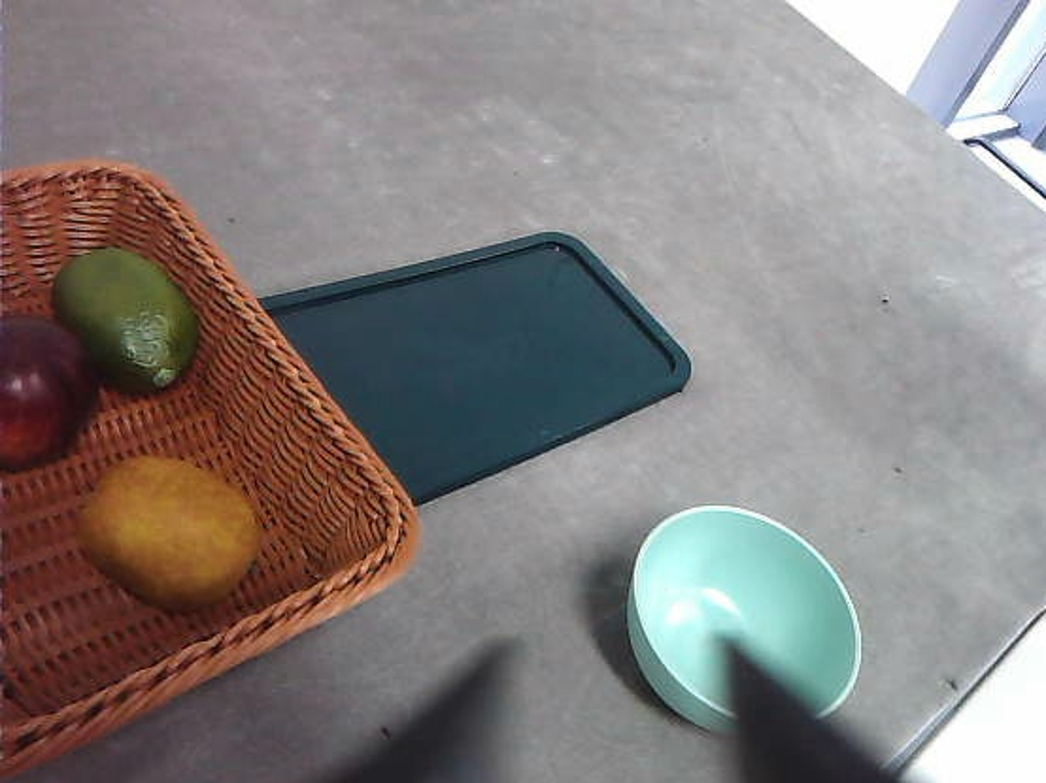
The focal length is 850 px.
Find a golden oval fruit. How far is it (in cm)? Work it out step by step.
Position in the image: (170, 533)
Edge pixels: (130, 592), (210, 472)
Size in the image = sqrt((210 - 130)**2 + (592 - 472)**2) = 144 px
True size ~ 5.7 cm
Distance = focal length * true size / size in the image = 850 * 5.7 / 144 = 33.6 cm
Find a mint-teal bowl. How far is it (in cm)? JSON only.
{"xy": [742, 614], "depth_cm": 46.8}
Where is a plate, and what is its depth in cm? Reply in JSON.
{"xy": [472, 359], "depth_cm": 53.4}
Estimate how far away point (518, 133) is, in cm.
71.8
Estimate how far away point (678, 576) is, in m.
0.460
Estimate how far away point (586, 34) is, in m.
0.868
